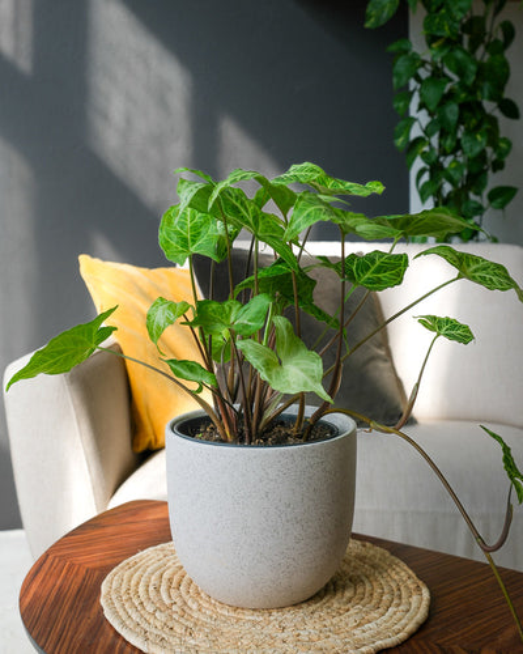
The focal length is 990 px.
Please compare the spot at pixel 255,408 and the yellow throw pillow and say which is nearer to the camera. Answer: the spot at pixel 255,408
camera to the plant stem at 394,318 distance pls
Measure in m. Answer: 1.01 m
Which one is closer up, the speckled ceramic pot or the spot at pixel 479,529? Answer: the speckled ceramic pot
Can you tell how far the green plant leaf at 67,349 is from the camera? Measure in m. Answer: 0.96 m
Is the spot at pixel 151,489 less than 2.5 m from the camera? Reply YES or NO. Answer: YES
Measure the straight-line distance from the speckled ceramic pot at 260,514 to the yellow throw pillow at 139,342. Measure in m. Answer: 0.97 m
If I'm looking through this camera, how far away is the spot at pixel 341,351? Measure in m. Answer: 1.92 m
